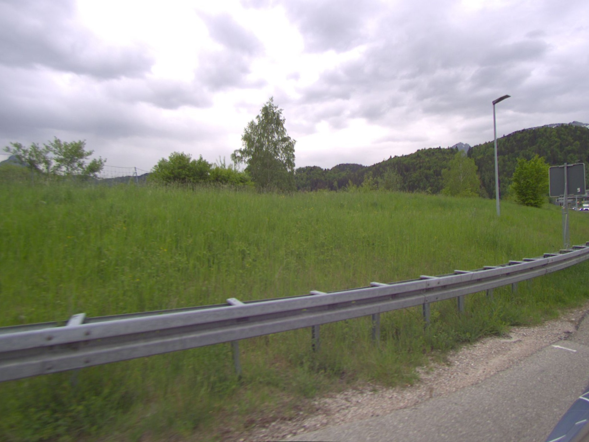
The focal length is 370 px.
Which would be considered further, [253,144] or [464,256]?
[253,144]

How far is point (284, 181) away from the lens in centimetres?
3692

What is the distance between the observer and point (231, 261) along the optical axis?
19.7 feet

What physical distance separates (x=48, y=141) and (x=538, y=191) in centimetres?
4618

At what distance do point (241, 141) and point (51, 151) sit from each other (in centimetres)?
2778

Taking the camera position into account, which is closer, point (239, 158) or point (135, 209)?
point (135, 209)

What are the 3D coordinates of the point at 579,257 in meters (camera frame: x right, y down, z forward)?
(6.59, 0.80, 8.40)

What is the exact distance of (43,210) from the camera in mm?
7234

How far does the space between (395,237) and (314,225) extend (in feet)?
7.60

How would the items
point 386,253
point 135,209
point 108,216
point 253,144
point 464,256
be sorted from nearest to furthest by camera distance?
point 108,216, point 135,209, point 386,253, point 464,256, point 253,144

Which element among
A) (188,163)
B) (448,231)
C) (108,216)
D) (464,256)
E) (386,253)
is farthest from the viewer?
(188,163)

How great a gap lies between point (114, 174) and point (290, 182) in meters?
29.7

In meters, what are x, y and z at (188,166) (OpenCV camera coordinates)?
(-5.21, -2.58, 17.94)

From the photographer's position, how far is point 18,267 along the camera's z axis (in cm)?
516

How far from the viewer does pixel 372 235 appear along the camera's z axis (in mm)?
9134

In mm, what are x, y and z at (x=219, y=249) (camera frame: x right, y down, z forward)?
(-1295, 472, 6334)

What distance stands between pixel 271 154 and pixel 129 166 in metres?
23.5

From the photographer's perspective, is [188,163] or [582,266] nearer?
[582,266]

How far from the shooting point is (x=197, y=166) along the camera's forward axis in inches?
706

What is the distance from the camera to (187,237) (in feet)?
22.8

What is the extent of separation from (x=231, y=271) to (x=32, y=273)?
108 inches

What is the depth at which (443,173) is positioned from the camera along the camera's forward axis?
5496 centimetres

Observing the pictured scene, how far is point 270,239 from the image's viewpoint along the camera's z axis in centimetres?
728
